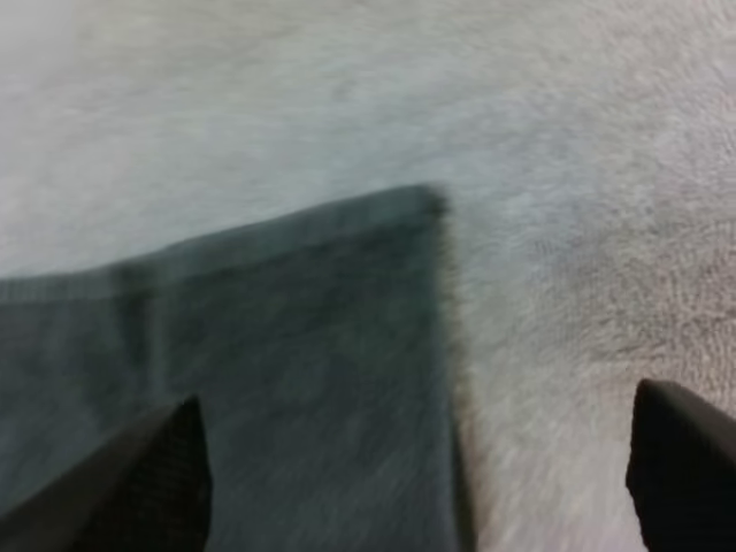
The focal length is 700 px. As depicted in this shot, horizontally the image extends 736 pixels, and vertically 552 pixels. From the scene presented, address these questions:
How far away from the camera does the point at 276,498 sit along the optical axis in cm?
27.8

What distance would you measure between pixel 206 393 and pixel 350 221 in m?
0.099

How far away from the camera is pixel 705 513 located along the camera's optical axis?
89mm

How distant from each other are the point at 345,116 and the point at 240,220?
0.215 feet

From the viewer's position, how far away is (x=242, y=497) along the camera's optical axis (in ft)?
0.939

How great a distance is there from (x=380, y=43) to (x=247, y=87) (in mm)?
69

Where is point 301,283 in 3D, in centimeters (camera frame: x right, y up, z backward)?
(-3.1, 0.1, -29.0)

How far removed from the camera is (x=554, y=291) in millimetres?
240

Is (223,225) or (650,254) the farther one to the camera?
(223,225)

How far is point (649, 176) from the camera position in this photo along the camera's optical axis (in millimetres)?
233

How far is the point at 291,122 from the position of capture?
1.012 ft

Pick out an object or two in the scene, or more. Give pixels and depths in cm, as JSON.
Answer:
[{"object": "towel", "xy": [275, 380], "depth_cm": 28.8}]

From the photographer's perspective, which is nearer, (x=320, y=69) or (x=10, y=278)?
(x=320, y=69)

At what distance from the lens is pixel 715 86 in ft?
0.750

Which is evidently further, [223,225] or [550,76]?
[223,225]

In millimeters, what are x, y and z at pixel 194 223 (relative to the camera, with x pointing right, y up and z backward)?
(-84, 29, -325)

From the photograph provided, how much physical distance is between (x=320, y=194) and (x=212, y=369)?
8.9cm

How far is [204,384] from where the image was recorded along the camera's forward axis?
1.004 ft
